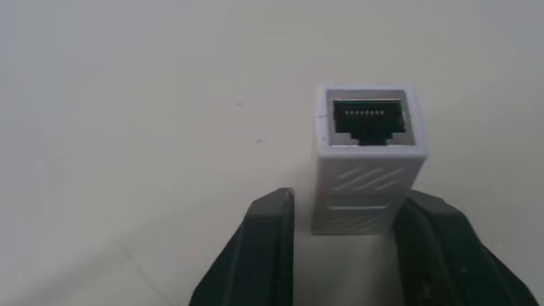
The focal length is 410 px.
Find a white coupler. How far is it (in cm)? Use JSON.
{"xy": [368, 160], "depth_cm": 7.9}
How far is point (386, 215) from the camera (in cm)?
9.6
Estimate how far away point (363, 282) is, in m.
0.09
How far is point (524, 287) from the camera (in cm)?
6.5
